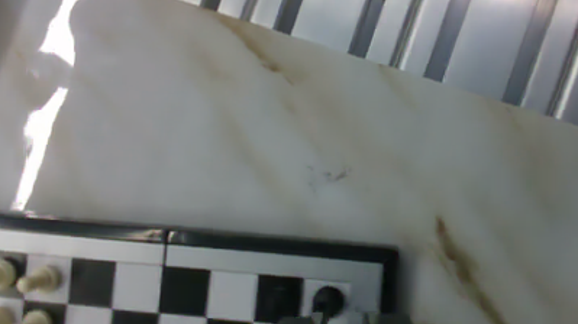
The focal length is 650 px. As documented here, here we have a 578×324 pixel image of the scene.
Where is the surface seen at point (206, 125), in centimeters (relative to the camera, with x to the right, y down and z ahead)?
(-4.0, -1.8, 32.9)

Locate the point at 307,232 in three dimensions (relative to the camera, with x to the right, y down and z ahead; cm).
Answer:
(0.9, 3.4, 31.9)

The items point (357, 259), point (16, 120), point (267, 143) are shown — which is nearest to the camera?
point (357, 259)

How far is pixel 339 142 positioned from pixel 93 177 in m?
0.124

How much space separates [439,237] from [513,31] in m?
0.105

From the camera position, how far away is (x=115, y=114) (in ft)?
1.106

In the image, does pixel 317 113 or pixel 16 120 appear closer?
pixel 317 113

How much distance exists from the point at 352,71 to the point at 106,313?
164mm

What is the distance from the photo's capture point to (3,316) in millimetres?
326

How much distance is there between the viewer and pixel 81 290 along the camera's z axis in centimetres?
32.4

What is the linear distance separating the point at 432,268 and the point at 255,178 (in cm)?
9.6

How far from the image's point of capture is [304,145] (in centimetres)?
31.9

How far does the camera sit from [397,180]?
0.311 meters

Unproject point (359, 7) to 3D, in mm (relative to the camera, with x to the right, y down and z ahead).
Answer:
(35, -76, 317)

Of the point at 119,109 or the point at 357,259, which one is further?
the point at 119,109

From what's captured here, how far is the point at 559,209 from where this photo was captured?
0.297 meters

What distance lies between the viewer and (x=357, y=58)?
315 millimetres

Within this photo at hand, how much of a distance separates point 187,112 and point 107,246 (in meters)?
0.074

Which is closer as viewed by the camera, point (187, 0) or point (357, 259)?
point (357, 259)

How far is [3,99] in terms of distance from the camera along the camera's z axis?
34.8 cm

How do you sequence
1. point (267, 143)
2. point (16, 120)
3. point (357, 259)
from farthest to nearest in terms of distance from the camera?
1. point (16, 120)
2. point (267, 143)
3. point (357, 259)

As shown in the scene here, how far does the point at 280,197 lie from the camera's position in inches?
12.66

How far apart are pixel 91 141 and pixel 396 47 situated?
0.520ft
